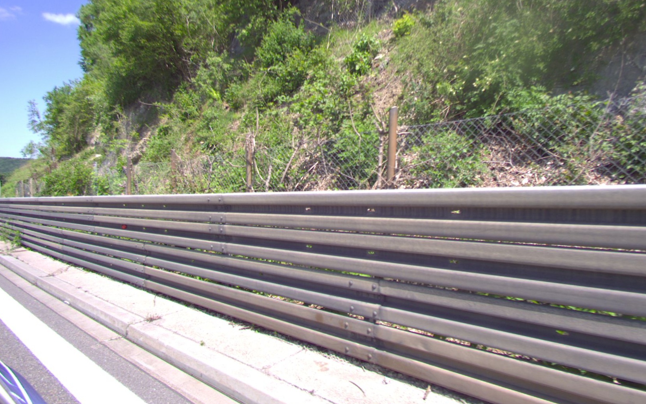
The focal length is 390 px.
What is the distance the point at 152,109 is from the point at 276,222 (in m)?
24.2

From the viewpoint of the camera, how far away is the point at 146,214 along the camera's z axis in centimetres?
535

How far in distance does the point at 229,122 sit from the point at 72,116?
1541 inches

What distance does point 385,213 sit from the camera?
9.15 ft

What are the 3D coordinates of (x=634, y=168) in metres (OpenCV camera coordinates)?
(3.66, -0.38, 4.52)

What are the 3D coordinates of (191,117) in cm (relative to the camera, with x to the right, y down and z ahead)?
(-586, -366, 1751)

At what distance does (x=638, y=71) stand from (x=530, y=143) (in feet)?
5.29

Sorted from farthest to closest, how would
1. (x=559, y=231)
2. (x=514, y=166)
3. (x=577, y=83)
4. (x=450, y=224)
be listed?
(x=577, y=83), (x=514, y=166), (x=450, y=224), (x=559, y=231)

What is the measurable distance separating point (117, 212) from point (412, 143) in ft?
15.9

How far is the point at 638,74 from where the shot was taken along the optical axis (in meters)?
5.15

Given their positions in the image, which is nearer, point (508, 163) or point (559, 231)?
point (559, 231)

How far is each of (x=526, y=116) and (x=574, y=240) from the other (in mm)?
4257

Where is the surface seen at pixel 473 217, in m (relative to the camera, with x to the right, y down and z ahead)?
(0.91, 0.09, 2.34)

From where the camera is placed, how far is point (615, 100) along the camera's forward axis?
17.6 ft

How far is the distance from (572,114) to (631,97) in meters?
0.85

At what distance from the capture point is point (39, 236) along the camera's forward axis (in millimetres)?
9537

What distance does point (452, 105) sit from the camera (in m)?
6.05

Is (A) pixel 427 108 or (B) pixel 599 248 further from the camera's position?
(A) pixel 427 108

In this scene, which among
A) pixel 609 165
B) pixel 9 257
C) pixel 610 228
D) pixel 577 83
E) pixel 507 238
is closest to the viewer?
pixel 610 228

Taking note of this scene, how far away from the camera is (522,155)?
5.41m

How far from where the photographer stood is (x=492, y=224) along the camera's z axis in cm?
228

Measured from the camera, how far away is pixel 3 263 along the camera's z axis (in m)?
9.01

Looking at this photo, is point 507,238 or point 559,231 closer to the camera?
point 559,231
